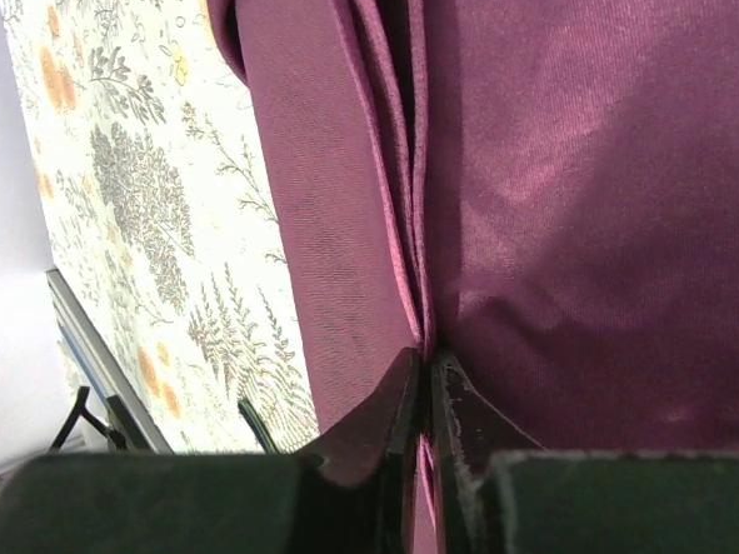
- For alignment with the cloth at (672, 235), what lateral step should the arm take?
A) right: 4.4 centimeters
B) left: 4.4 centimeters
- A)
